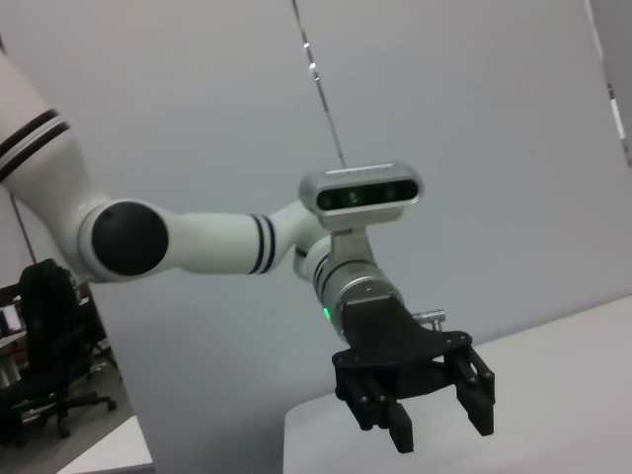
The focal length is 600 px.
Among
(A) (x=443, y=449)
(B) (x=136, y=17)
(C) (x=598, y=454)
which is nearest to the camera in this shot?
(C) (x=598, y=454)

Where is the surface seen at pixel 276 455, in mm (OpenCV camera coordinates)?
(-69, 325, 899)

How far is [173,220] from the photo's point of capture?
46.4 centimetres

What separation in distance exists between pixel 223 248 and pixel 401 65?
47.1 cm

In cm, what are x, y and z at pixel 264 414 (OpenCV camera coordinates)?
(-8.7, 26.1, 89.1)

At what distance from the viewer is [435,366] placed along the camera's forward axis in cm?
42.6

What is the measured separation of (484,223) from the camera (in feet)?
2.881

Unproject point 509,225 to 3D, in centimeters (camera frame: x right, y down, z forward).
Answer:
(27.3, -1.9, 88.0)

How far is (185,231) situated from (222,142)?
15.62 inches

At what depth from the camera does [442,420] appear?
68.7cm

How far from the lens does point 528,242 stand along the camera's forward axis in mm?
884

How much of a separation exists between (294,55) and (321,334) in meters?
0.401

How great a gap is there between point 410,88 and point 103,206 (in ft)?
1.737

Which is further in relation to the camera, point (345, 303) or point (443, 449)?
point (443, 449)

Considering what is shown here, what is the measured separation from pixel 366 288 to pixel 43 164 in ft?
0.821

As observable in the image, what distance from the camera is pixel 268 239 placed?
0.521 metres

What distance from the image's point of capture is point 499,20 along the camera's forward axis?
2.760 ft

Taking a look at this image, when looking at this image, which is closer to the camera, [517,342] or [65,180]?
[65,180]

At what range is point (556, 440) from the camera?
0.569 m

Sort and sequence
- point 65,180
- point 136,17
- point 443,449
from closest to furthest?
point 65,180 → point 443,449 → point 136,17

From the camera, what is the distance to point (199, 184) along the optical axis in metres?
0.850

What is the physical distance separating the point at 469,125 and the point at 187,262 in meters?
0.527

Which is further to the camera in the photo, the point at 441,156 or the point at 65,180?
the point at 441,156
